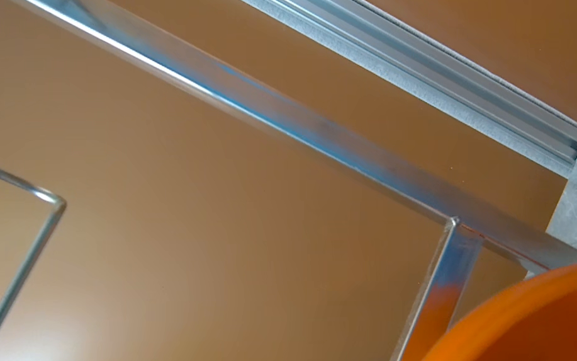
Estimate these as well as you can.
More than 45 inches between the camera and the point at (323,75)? No
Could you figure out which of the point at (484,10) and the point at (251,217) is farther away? Farther: the point at (251,217)
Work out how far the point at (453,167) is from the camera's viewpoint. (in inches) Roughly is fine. The depth is 18 inches.
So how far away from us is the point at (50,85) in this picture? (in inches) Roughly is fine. It's roughly 20 inches from the lens.
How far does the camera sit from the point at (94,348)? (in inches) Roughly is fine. Approximately 19 inches.
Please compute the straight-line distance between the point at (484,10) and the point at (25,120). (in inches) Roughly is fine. Approximately 18 inches.
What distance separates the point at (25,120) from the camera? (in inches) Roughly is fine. About 20 inches.
